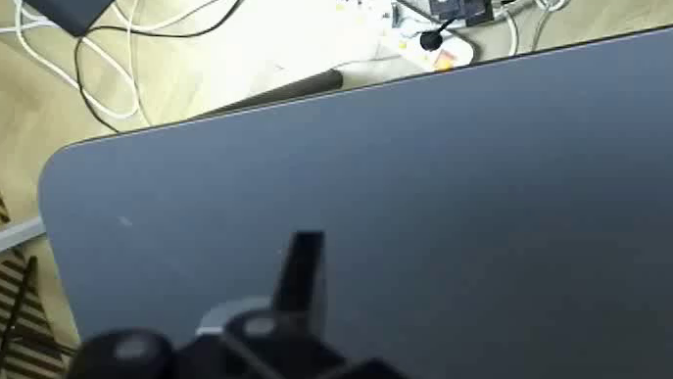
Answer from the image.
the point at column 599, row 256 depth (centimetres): 50.2
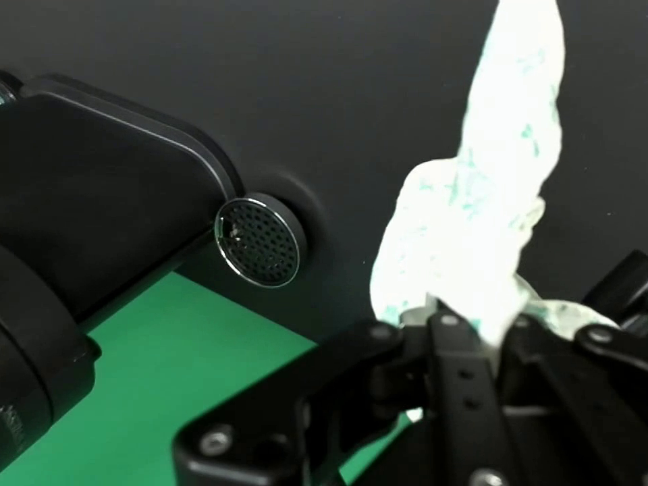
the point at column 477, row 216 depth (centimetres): 12.8
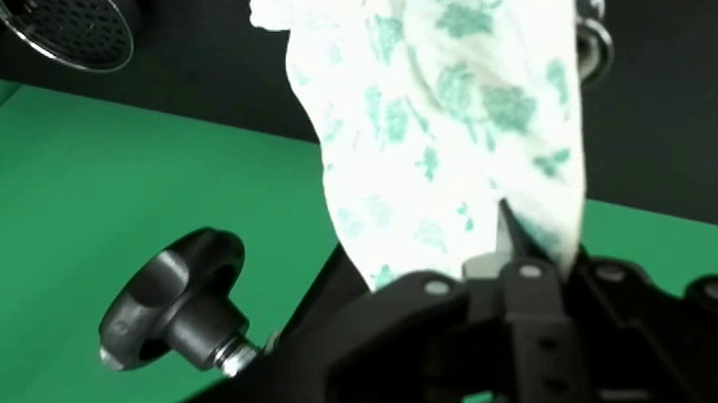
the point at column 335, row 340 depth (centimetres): 10.7
